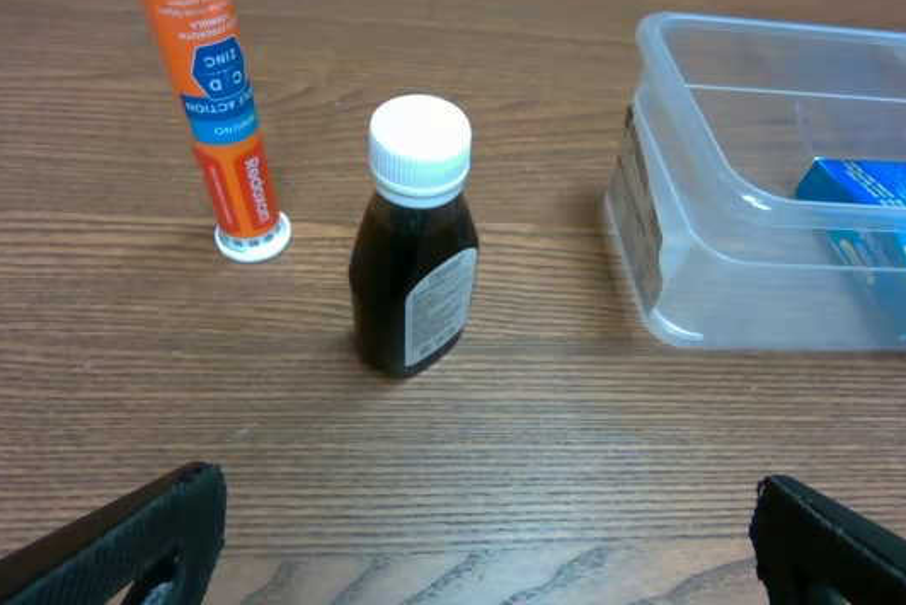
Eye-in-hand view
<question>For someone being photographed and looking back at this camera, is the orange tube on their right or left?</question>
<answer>right</answer>
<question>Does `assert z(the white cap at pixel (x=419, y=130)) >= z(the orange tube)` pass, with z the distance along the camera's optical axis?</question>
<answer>no</answer>
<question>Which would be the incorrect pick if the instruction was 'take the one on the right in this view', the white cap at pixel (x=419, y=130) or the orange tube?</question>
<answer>the orange tube</answer>
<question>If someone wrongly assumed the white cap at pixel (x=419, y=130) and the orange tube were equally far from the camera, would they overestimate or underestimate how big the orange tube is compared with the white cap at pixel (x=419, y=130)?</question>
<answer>underestimate</answer>
